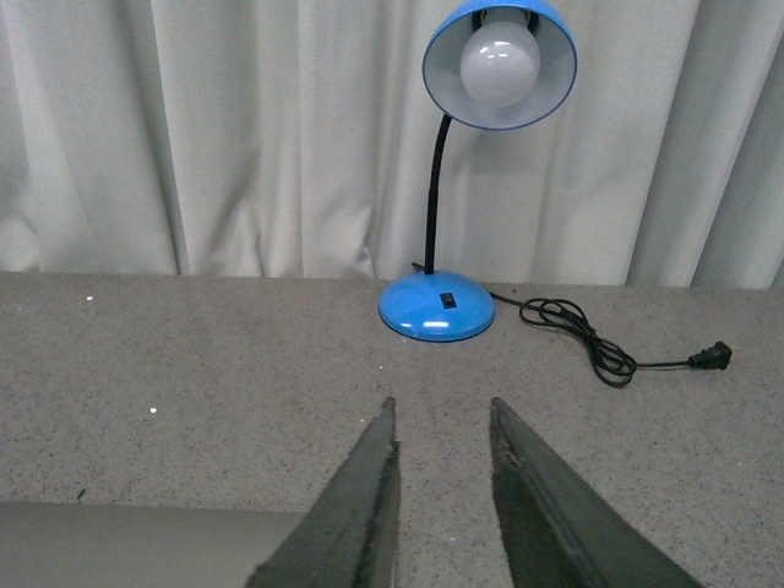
Would you say the blue desk lamp is less than 48 centimetres from the gripper's fingertips? True or false?
true
